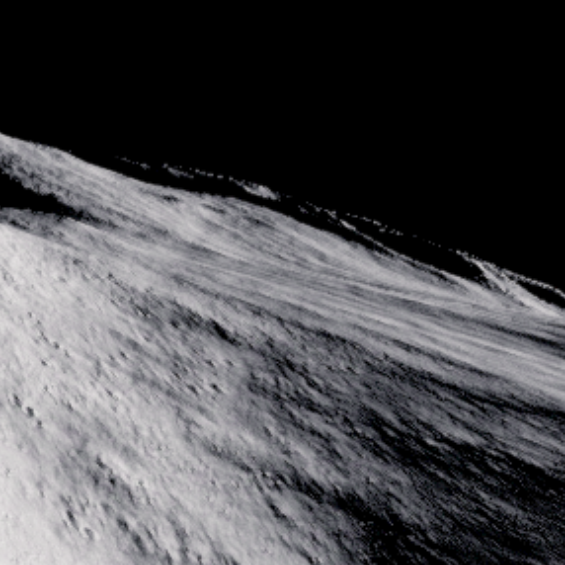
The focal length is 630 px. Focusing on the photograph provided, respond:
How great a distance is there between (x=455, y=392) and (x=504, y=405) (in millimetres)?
5666

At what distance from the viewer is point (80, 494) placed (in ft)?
97.3

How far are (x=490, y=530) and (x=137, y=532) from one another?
2879cm

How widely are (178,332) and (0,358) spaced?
91.7 feet

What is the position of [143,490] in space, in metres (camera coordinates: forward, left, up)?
(33.49, 7.72, -11.50)

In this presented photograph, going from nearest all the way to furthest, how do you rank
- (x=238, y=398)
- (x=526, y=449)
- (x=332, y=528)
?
(x=332, y=528), (x=238, y=398), (x=526, y=449)

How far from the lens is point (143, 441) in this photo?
38.5 meters

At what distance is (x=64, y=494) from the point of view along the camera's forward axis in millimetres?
28850

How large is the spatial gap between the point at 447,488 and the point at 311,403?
13496 mm

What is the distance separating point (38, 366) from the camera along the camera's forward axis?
39144 mm

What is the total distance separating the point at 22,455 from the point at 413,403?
48.2 meters

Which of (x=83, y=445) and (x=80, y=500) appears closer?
(x=80, y=500)

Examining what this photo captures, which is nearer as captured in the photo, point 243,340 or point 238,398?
point 238,398

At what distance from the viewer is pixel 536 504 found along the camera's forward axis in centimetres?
5409

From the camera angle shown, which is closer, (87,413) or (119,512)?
(119,512)

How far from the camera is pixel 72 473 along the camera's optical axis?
1215 inches

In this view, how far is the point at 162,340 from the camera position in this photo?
58998 millimetres

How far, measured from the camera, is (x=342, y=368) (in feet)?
242

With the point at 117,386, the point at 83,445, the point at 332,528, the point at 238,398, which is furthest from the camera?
the point at 238,398

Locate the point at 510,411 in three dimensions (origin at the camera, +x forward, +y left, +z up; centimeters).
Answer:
(7694, -2514, -1501)

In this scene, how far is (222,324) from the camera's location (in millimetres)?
73817

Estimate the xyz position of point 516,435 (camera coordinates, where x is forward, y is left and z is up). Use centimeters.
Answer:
(6916, -2318, -1590)

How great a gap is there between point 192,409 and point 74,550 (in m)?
21.8
